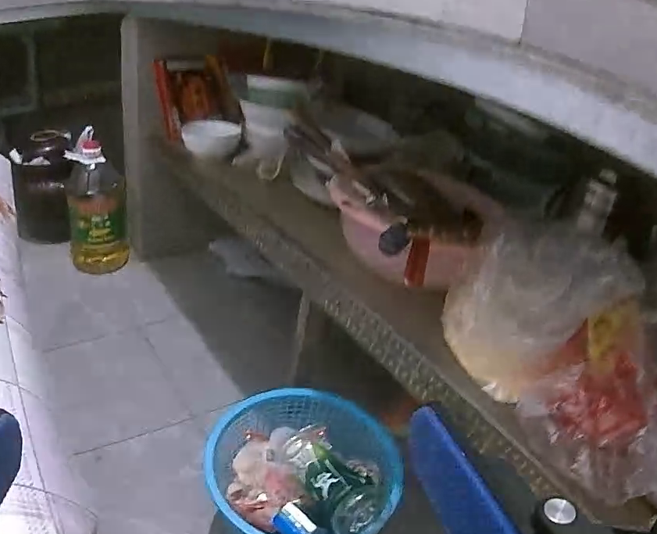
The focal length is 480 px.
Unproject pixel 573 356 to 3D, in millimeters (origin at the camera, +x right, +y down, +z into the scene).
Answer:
(261, 87, 450)

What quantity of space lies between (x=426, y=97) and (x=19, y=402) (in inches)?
34.98

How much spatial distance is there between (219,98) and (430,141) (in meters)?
0.558

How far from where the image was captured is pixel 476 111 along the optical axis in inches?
29.65

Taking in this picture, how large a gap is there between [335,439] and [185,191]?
2.649 feet

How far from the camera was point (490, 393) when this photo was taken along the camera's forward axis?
0.497 meters

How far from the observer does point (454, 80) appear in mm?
381

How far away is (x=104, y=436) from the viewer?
752 mm

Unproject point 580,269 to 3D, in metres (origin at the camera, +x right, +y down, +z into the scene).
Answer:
(0.279, 0.001, 0.474)

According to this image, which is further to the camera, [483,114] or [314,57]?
[314,57]

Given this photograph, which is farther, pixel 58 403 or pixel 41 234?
pixel 41 234

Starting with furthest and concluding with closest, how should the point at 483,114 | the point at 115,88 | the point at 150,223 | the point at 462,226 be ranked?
the point at 115,88
the point at 150,223
the point at 483,114
the point at 462,226

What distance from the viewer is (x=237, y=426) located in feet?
2.006

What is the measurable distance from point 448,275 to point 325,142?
28.5 cm

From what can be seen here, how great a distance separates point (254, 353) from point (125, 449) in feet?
1.187

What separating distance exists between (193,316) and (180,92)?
20.71 inches

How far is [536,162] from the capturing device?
0.735 meters

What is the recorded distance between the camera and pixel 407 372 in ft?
1.848

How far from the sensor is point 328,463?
1.757 feet

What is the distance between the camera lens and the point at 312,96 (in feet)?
2.972

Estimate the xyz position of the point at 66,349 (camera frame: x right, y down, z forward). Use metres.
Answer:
(-0.555, 0.180, 0.911)

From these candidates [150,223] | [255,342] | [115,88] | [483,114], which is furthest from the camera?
[115,88]

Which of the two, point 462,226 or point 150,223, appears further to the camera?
point 150,223
